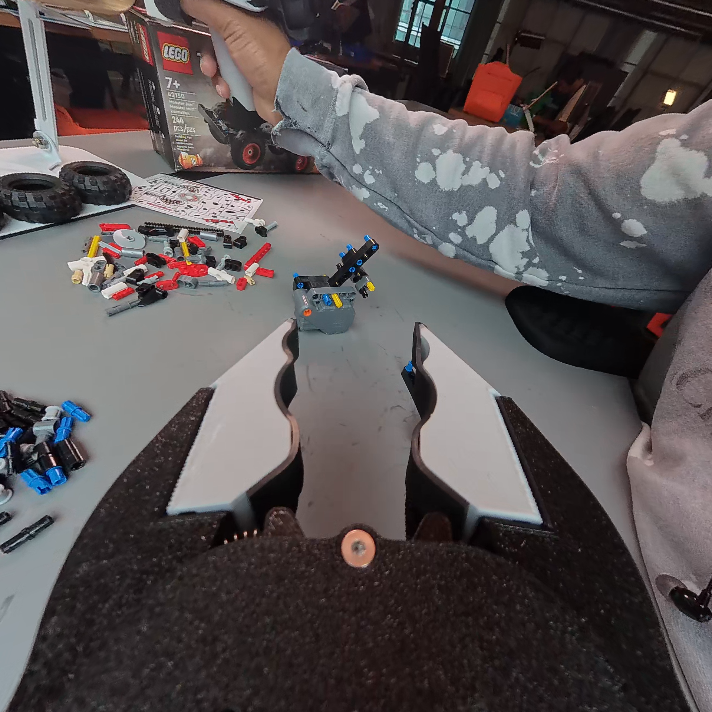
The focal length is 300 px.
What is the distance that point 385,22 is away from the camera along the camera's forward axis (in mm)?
3376

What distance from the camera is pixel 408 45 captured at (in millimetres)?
3597

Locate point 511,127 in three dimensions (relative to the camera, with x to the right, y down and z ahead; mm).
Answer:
(1255, -1843, 2404)

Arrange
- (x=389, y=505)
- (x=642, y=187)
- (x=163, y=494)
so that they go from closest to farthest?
1. (x=163, y=494)
2. (x=389, y=505)
3. (x=642, y=187)

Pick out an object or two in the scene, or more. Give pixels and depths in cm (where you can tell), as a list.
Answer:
- blue pin [409,365]
- sticker sheet [196,200]: 36.5 cm
- grey table [193,346]: 22.0 cm

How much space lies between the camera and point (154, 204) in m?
0.332

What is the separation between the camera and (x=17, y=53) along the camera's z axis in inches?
44.09

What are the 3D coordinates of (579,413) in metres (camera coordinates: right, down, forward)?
(0.201, 0.052, 0.269)

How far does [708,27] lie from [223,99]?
21.708ft

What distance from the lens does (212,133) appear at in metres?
0.393

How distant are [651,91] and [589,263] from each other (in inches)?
252.21

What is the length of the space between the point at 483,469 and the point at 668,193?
301 mm

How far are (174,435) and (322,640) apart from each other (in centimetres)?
5.8

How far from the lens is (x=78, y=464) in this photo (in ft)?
0.498

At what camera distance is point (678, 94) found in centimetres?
400.3

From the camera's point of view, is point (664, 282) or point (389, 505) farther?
point (664, 282)

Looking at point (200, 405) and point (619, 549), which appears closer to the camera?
point (619, 549)

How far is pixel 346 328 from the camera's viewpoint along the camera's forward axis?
26.3 cm
